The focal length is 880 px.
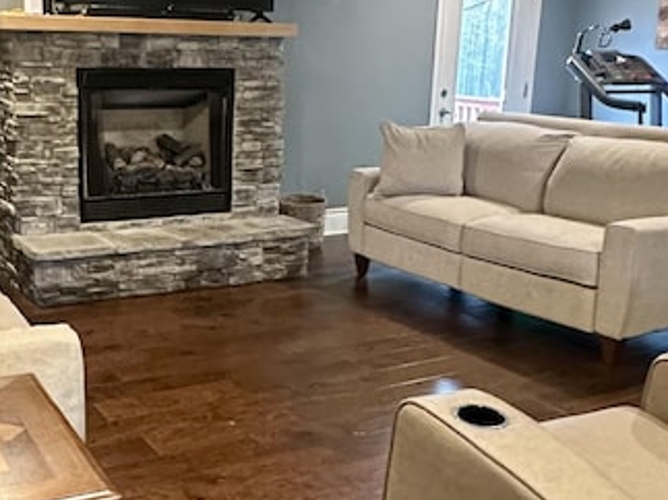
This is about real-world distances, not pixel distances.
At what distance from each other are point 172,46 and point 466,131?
1732 mm

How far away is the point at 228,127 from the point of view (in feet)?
17.3

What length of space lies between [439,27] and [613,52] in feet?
4.07

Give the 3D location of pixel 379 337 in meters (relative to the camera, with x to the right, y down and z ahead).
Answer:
(0.20, 0.41, 4.10)

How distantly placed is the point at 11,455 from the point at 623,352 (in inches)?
127

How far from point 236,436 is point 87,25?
260 cm

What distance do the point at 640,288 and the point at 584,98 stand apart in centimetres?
279

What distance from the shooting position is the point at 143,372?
3.48m

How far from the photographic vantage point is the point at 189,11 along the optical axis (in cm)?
507

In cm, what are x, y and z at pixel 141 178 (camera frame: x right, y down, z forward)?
(-114, -42, 512)

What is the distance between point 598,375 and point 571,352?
11.2 inches

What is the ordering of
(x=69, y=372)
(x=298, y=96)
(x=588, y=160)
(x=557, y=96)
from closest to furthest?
1. (x=69, y=372)
2. (x=588, y=160)
3. (x=298, y=96)
4. (x=557, y=96)

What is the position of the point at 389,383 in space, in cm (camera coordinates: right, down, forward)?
(22, 54, 356)

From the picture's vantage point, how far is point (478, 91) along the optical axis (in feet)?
22.8

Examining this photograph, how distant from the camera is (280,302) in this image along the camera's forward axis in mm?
4567

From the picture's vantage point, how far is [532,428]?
5.26 feet

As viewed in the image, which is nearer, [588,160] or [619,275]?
[619,275]

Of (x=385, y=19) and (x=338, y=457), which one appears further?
(x=385, y=19)

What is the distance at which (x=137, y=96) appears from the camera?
200 inches

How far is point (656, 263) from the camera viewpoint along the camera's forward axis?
3.81 metres

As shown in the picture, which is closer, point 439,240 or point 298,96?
point 439,240

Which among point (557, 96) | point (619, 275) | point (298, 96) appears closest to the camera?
point (619, 275)

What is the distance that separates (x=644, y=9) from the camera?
6849mm
